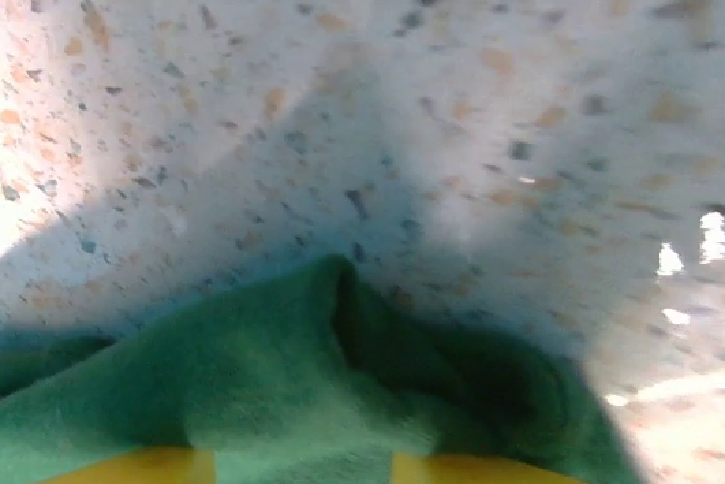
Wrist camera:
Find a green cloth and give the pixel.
(294, 390)
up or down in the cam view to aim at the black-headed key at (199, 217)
Black-headed key not found
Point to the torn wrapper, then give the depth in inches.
Can't see any torn wrapper
